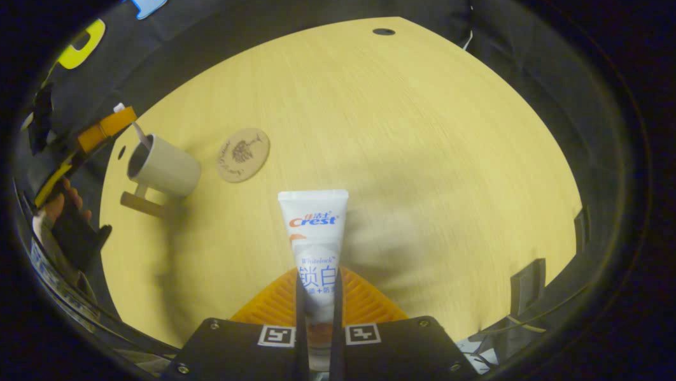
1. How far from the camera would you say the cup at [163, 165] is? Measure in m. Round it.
0.19
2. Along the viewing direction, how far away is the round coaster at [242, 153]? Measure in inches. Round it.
10
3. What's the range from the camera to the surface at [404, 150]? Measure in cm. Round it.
23
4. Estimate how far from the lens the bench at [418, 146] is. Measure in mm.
225
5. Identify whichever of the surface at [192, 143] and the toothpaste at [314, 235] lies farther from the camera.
surface at [192, 143]
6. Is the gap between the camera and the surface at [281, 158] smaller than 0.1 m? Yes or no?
No.
